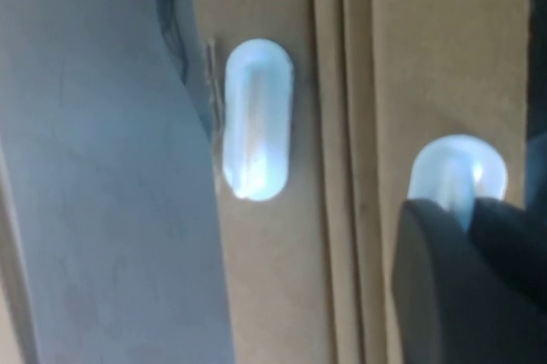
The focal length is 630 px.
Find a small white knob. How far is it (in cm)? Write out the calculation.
Pixel: (260, 69)
Endpoints: (253, 200), (261, 39)
Apparent size = √((261 - 253)² + (200 - 39)²) = 161 px
Actual size ≈ 3.9 cm
Depth = focal length · actual size / apparent size = 630 · 3.9 / 161 = 15.3 cm
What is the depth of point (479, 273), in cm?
7.9
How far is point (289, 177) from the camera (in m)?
0.153
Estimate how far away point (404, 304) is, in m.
0.113
